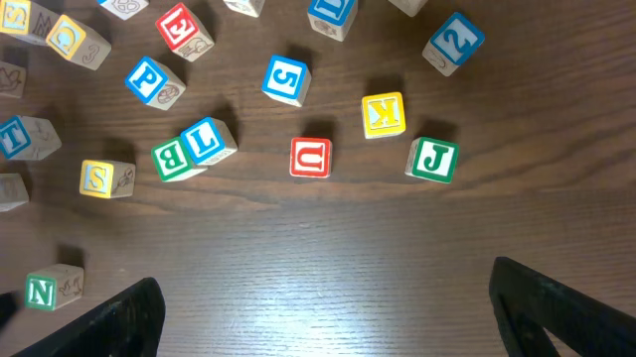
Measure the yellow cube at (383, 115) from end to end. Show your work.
Actual size ≈ 3.1 cm
Opposite edges: (362, 118), (404, 113)
Apparent size = √((404 − 362)² + (118 − 113)²) = 42 px
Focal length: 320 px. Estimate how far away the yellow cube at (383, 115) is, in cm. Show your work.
Distance = focal length × actual size ÷ apparent size = 320 × 3.1 ÷ 42 = 23.6 cm
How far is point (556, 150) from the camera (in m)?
0.258
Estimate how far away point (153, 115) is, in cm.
29.9
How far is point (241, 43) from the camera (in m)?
0.287
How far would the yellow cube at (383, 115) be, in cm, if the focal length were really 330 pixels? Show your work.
Distance = focal length × actual size ÷ apparent size = 330 × 3.1 ÷ 42 = 24.4 cm
